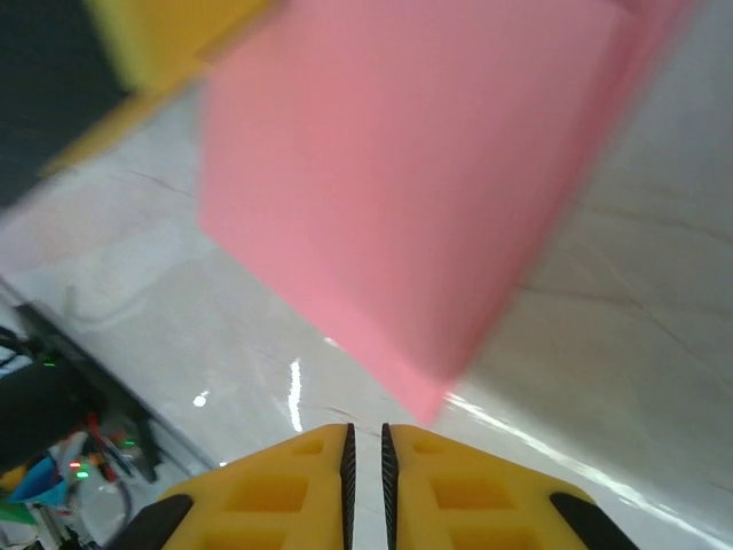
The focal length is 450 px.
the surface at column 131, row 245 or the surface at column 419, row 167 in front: The surface at column 419, row 167.
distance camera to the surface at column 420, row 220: 9.5 centimetres.
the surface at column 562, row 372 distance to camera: 8.8 centimetres.
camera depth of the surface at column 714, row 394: 7.2 centimetres.
